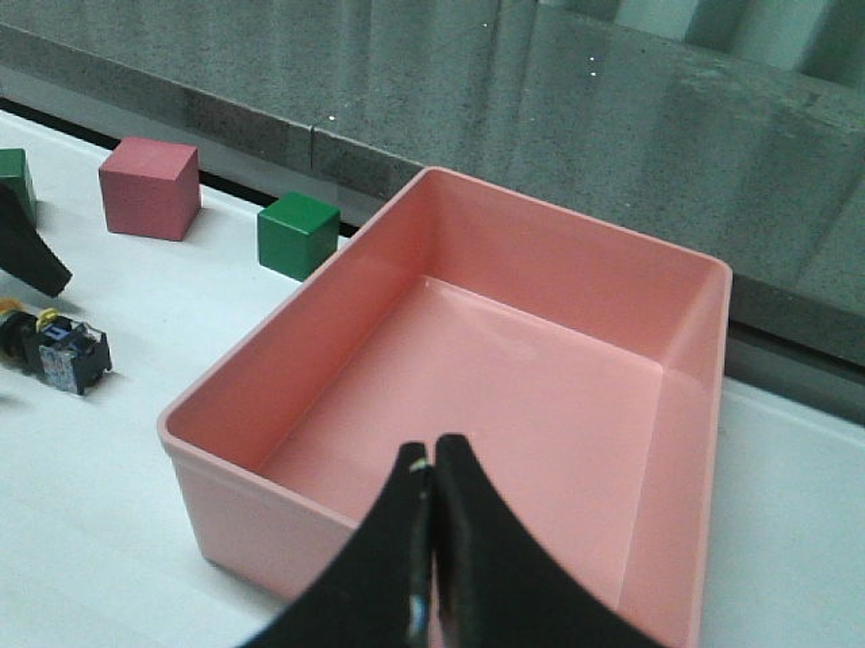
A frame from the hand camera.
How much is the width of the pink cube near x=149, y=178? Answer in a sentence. To grasp the pink cube near x=149, y=178, the gripper must open about 3.2 inches.
